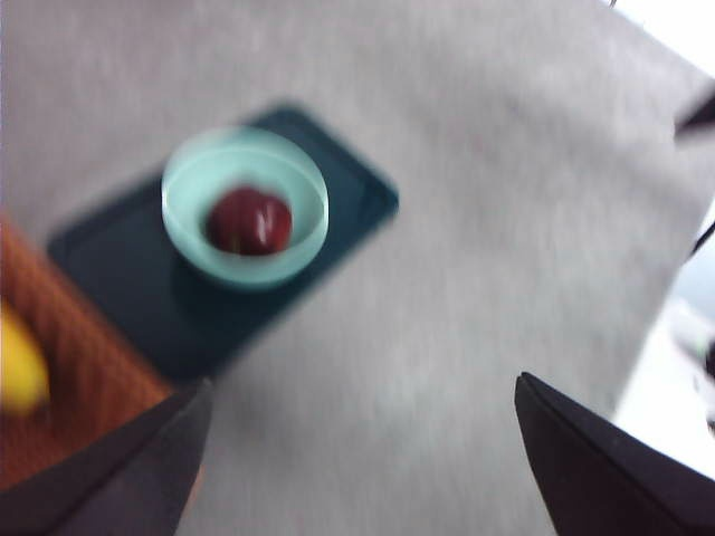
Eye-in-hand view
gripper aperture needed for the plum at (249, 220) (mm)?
~62 mm.
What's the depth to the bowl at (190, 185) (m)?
~0.400 m.
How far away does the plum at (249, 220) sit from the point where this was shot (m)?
~0.381 m.
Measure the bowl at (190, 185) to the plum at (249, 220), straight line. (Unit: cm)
~6.1 cm.
